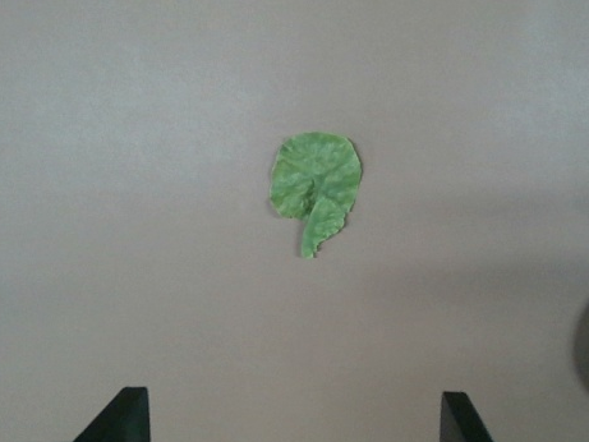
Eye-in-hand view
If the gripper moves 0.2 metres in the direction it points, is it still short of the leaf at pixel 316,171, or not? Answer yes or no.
Yes.
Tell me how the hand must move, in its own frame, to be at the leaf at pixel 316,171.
0.004 metres to the left, 0.092 metres up, 0.428 metres forward.
